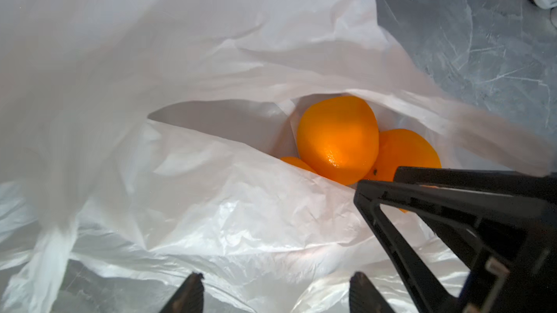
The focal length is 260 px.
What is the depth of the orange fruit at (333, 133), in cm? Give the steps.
Actual size ≈ 7.3 cm
Edges: (300, 120), (377, 152)
Size in the image = √((377 − 300)² + (152 − 120)²) = 83 px
Distance = focal length × actual size / size in the image = 260 × 7.3 / 83 = 22.9 cm
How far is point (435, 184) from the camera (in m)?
0.148
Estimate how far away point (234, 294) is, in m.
0.240
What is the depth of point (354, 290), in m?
0.089
